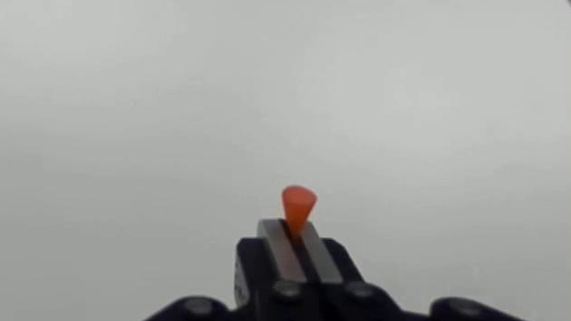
Tell me the distance from the camera to pixel (165, 176).
=> 17.4 inches
What's the camera-distance offset of pixel (292, 40) beyond pixel (73, 229)?
=> 5.1 inches
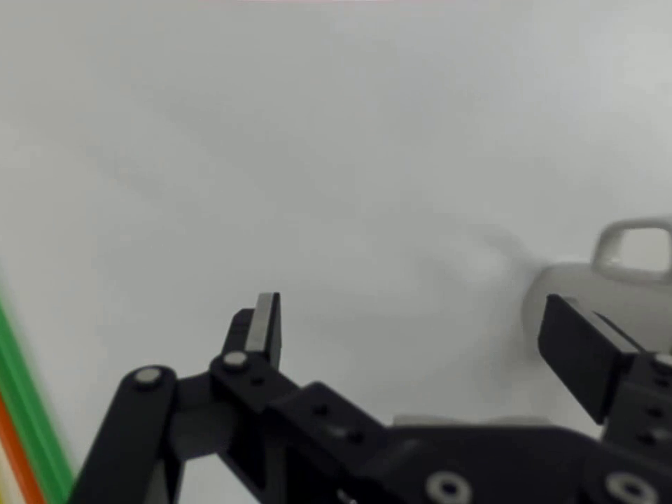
Tell me the distance from the camera to pixel (538, 216).
=> 12.0 inches
What's the camera-distance offset of pixel (472, 240) beyond pixel (8, 47)?
=> 3.2 inches
